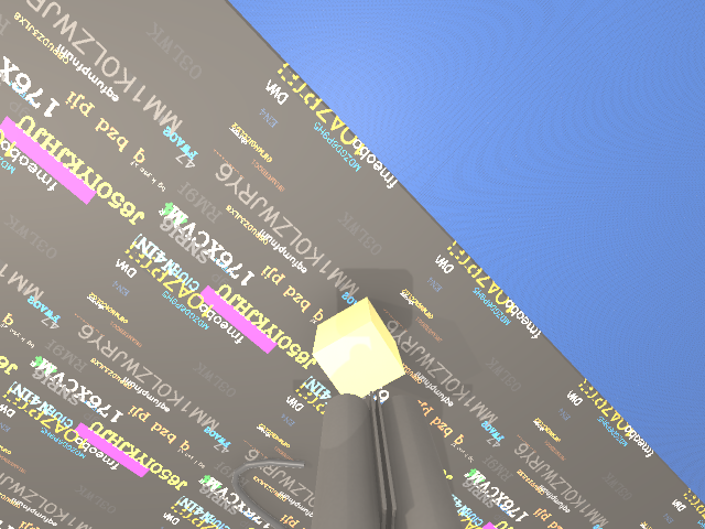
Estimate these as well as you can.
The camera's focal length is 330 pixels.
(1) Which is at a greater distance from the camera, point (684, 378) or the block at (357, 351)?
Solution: point (684, 378)
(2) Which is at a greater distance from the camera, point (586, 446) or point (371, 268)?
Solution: point (586, 446)
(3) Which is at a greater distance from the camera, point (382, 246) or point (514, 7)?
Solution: point (514, 7)
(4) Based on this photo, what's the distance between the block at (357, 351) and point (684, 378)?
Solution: 182.8cm
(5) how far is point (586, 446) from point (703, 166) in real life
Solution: 142.3cm
